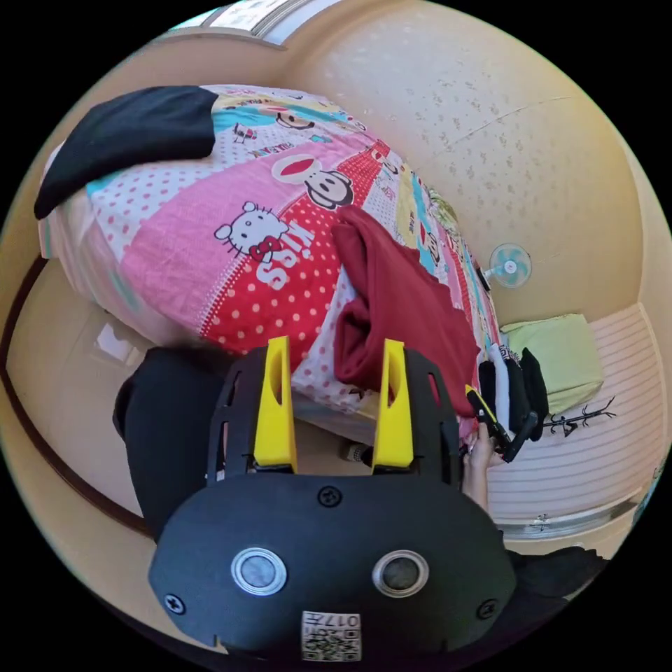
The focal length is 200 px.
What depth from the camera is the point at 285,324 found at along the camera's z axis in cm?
20.8

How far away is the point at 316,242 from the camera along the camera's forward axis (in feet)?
0.84

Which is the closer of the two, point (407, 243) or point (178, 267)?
point (178, 267)

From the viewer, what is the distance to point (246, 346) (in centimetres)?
19.4

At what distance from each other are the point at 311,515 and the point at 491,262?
6.640 feet

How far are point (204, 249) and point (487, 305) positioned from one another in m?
1.68

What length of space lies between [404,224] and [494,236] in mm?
1505

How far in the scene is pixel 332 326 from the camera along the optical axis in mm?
240

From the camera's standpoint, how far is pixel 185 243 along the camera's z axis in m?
0.15

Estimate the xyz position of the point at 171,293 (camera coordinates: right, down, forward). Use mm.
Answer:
(-167, -49, 153)

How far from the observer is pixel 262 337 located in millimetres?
198

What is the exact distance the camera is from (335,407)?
274 mm

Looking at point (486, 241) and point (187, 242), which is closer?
point (187, 242)

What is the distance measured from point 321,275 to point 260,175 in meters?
0.21

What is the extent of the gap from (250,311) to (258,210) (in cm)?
14.1

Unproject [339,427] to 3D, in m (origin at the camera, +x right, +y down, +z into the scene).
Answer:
(0.003, 0.159, 0.348)

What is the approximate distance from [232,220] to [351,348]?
0.21 meters

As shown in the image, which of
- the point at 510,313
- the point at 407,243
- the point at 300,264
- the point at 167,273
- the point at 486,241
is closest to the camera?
the point at 167,273

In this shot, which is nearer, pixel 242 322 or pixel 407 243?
pixel 242 322

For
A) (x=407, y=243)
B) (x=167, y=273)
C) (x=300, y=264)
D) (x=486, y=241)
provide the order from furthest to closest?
(x=486, y=241)
(x=407, y=243)
(x=300, y=264)
(x=167, y=273)

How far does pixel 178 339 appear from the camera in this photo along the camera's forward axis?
186 millimetres

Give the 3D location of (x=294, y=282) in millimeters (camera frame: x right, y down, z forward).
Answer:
(-51, -69, 219)

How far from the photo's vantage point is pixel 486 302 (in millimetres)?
1233
